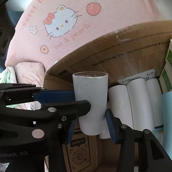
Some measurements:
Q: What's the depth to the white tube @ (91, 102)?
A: 0.097 meters.
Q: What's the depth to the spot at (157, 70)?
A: 0.109 meters.
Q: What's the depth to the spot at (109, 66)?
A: 0.116 meters.
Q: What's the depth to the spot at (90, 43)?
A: 0.087 meters.
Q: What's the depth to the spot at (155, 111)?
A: 0.106 meters.
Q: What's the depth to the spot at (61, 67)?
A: 0.120 meters.
